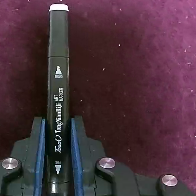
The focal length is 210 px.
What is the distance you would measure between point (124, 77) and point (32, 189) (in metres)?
0.09

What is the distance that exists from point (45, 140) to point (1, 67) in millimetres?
58

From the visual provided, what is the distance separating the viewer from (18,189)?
7.0 centimetres

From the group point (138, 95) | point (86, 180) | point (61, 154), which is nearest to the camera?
point (86, 180)

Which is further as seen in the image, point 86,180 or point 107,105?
point 107,105

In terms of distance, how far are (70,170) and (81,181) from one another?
42mm

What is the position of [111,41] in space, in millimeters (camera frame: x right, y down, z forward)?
(10, -38, 137)

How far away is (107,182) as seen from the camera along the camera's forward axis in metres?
0.08

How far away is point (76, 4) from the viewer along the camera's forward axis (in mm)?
136

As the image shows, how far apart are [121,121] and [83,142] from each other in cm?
4.3

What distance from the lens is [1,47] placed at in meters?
0.13

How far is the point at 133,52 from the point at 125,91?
2.7 centimetres

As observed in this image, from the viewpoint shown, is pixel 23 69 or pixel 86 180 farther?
pixel 23 69

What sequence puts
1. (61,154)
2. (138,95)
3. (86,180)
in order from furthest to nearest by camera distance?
(138,95)
(61,154)
(86,180)

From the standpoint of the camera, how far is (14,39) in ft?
0.42

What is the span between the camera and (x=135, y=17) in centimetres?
14.0

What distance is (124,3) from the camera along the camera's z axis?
0.14 metres

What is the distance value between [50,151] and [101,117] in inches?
1.53

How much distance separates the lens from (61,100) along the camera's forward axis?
117mm

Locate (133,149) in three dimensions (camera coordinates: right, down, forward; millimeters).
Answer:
(24, 34, 134)

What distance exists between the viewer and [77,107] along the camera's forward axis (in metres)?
0.13

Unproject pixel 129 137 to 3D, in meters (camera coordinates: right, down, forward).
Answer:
(0.021, 0.026, 0.134)
